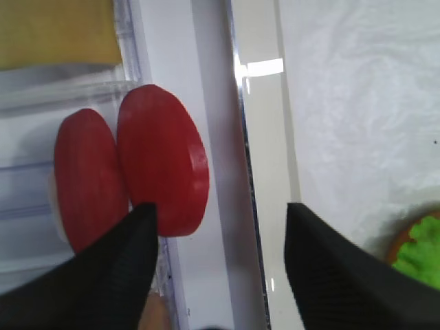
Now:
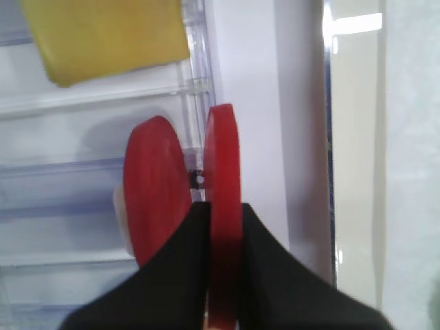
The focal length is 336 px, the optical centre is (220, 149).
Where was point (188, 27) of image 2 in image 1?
[120, 39]
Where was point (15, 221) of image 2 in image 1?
out of view
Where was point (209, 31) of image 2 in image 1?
[138, 40]
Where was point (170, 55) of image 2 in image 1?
[101, 57]
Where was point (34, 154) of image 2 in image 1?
out of view
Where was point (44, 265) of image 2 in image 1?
out of view
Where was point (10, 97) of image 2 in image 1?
out of view
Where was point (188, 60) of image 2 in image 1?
[120, 65]
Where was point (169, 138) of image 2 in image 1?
[103, 132]
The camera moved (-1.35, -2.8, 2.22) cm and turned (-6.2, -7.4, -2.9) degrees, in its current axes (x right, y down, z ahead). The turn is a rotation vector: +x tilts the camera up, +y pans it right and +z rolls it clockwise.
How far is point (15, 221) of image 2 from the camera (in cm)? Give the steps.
Same point in image 1: out of view, so can't triangulate
Depth by eye ≈ 23.2 cm
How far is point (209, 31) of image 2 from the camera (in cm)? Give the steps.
Same point in image 1: (138, 40)
Lens distortion: small
With the camera's turn undone = (138, 40) rotated by (6.2, 7.4, 2.9) degrees = (187, -2)
Parallax in y = -2 − 31 = -33 px
Pixels from centre = -2 − 149 = -151 px
Depth = (focal length × move down − pixels from centre × move ahead) / parallax = (336 × (-2.8) − (-151) × 2.22) / (-33) = (-940.8 − (-335.22)) / (-33) = -605.58 / (-33) = 18.4 cm
